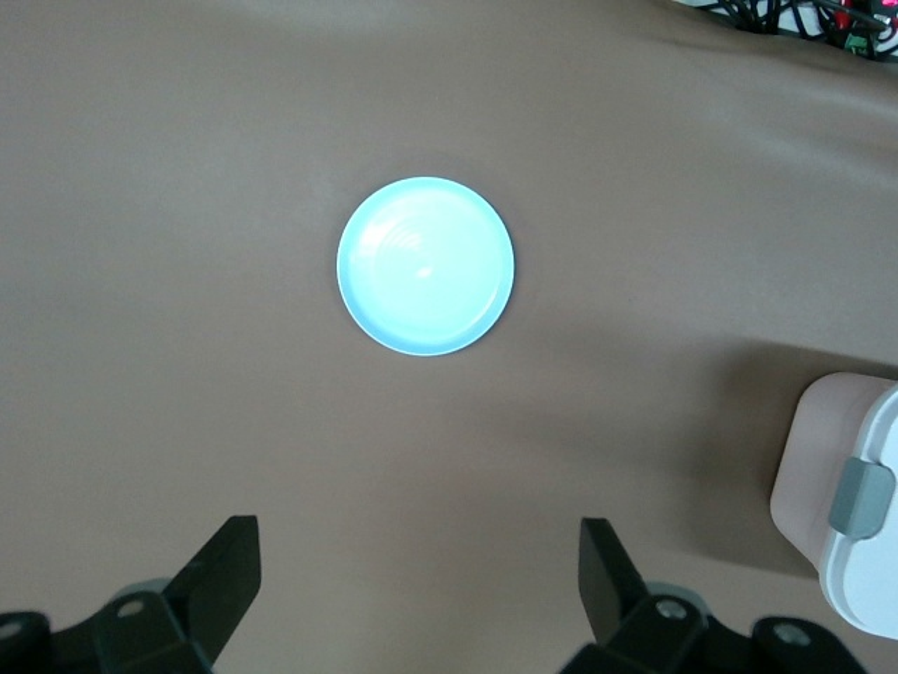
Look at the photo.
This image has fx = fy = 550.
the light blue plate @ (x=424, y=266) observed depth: 58 cm
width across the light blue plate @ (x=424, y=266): 19 cm
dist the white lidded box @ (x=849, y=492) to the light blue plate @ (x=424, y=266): 44 cm
